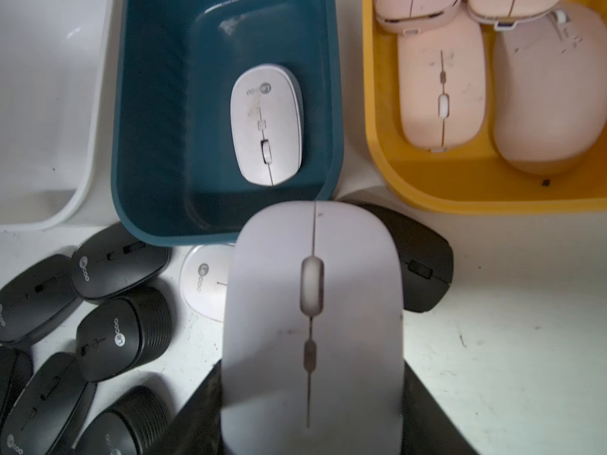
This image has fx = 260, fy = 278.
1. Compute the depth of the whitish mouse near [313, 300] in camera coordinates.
About 7.4 centimetres.
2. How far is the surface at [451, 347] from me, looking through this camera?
About 17.8 centimetres.
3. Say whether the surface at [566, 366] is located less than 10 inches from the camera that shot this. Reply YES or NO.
YES.
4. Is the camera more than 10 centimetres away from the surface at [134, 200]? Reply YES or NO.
YES.
